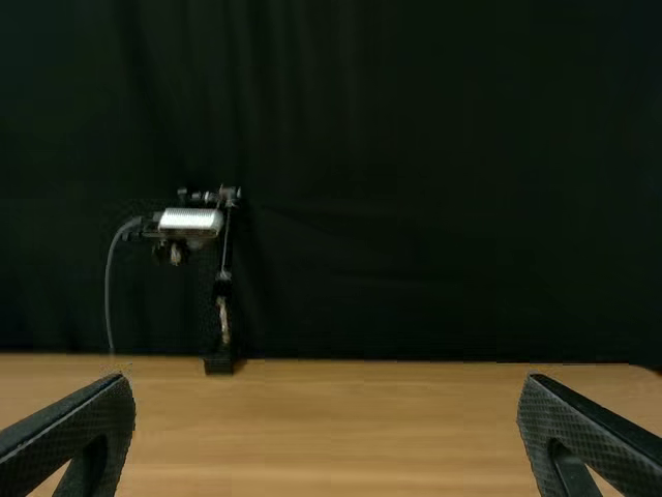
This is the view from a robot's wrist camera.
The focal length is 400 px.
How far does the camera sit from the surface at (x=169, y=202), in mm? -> 740 millimetres
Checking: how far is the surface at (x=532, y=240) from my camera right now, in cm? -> 70.1 centimetres
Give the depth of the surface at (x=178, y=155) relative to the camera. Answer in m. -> 0.716 metres
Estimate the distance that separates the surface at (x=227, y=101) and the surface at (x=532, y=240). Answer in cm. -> 58.1 centimetres
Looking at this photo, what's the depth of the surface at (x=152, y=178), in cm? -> 72.6 centimetres
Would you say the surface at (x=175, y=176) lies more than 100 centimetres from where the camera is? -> no
